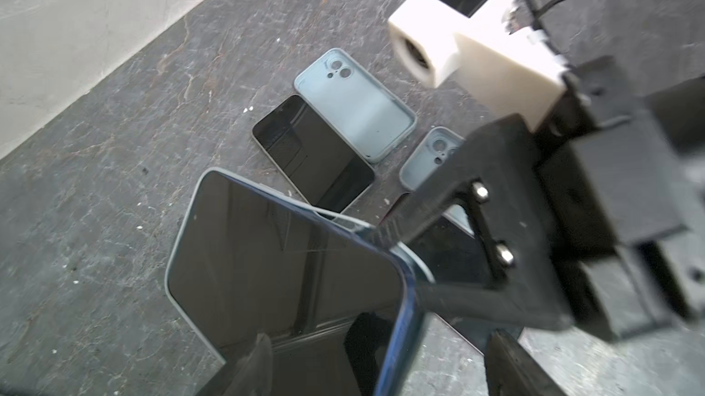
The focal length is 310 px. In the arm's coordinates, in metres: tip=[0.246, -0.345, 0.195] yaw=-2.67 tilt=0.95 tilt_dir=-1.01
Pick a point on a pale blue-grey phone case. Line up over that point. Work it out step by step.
Pale blue-grey phone case: at (347, 96)
Spot straight below the gripper: (383, 354)
Offset right in the image: about -0.053 m
Offset up in the image: about 0.251 m
Image right, in the arm's axes = (cos(yaw), sin(yaw)) = (cos(-2.67), sin(-2.67)) = (-0.891, -0.454)
Image up, in the arm's axes = (-sin(yaw), cos(yaw)) = (0.454, -0.891)
Move = offset right * image right + offset up * image up = -0.053 * (-0.891, -0.454) + 0.251 * (0.454, -0.891) = (0.161, -0.200) m
New position = tip + move = (0.246, -0.345) + (0.161, -0.200) = (0.407, -0.545) m
Length of the move = sqrt(0.161^2 + (-0.200)^2) = 0.257 m
Lined up already (within 0.02 m)? 0.257 >= 0.02, so no
